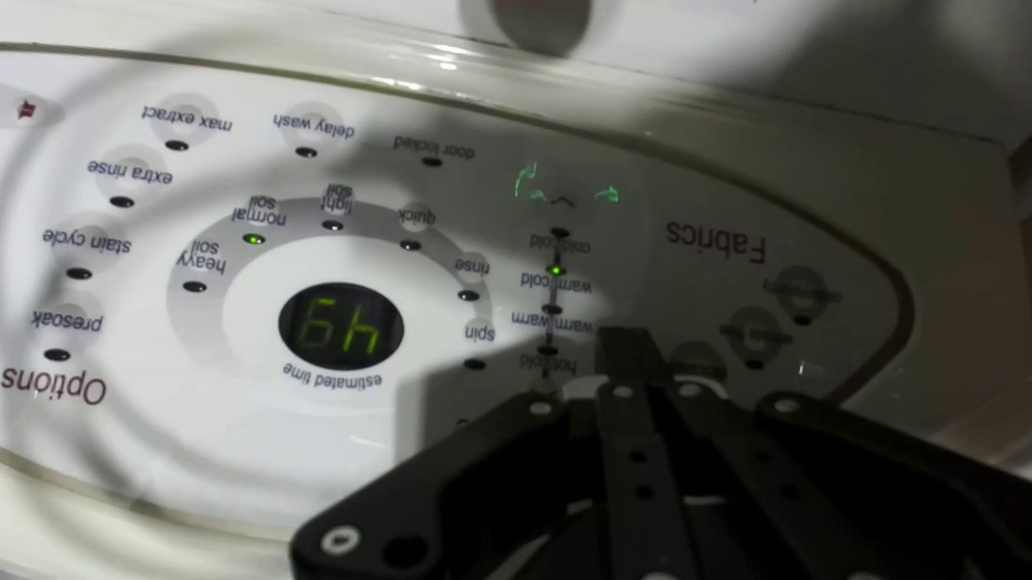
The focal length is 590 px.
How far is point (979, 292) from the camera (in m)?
0.200
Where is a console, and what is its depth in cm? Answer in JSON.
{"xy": [347, 451], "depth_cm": 15.8}
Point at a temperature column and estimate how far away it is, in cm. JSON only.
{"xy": [552, 309], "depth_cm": 17.6}
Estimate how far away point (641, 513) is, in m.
0.083
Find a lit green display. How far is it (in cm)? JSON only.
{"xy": [340, 326], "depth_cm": 16.6}
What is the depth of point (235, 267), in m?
0.166
